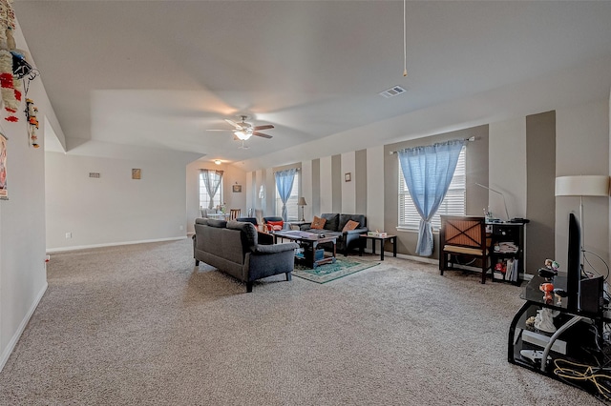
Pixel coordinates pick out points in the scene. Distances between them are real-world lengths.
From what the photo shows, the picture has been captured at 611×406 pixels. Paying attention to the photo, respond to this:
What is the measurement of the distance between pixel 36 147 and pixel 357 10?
3.74 m

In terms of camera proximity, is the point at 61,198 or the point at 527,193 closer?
the point at 527,193

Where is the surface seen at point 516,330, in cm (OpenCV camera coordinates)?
(195, 118, 249)

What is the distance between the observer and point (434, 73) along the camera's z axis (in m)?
3.14

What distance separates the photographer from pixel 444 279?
13.5ft

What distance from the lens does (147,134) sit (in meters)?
6.02

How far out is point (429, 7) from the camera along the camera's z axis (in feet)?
6.82

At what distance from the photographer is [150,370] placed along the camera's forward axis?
1925mm

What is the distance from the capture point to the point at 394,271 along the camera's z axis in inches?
181

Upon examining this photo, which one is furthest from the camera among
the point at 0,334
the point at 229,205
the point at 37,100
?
the point at 229,205

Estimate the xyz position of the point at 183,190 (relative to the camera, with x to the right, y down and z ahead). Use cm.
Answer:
(-392, -41, 870)

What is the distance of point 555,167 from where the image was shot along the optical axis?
12.5 feet

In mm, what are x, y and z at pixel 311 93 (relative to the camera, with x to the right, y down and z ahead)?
(86, -1508, 3727)

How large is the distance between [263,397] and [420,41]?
10.3 feet

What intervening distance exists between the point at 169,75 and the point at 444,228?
453cm

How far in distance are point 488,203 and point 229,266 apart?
4.23 m

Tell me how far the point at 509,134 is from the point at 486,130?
1.11ft

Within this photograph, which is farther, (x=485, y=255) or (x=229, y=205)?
(x=229, y=205)

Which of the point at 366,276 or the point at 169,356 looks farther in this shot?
the point at 366,276

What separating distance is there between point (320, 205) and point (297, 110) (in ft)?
11.8

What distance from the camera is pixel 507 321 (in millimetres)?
2670

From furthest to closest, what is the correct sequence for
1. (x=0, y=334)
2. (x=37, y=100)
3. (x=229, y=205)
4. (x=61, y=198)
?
(x=229, y=205)
(x=61, y=198)
(x=37, y=100)
(x=0, y=334)

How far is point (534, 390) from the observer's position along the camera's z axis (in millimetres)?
1720
